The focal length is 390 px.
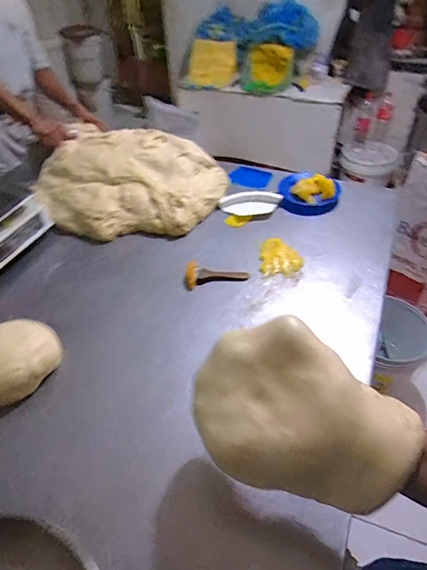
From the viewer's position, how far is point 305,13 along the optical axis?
1909 millimetres

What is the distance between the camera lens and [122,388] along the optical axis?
686 millimetres

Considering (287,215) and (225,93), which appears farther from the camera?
(225,93)

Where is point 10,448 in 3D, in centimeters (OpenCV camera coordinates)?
(-30.8, 24.8, 59.9)

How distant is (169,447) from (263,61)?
228.9cm

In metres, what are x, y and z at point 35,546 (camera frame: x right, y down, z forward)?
(-0.218, 0.319, 0.482)

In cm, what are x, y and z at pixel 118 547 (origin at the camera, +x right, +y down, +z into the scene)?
(-12.5, 34.5, 52.0)

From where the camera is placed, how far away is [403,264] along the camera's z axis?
161.9 cm

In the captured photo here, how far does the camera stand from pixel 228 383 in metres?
0.472

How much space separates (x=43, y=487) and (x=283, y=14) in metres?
2.312

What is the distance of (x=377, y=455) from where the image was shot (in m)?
0.399

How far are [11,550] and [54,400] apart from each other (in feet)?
0.732

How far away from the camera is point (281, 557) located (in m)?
0.561

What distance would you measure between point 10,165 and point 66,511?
1.099 m

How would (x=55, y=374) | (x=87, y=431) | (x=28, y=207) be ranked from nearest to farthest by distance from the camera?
(x=87, y=431)
(x=55, y=374)
(x=28, y=207)

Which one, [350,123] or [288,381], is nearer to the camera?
[288,381]

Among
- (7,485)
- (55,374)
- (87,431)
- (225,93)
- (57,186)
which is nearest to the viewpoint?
(7,485)

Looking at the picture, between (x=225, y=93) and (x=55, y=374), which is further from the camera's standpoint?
(x=225, y=93)

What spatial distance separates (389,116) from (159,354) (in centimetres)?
209.7

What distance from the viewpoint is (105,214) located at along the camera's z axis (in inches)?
37.05

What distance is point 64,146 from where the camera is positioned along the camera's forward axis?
1092 mm

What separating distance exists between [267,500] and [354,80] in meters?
2.236

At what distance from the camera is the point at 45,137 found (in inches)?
42.79
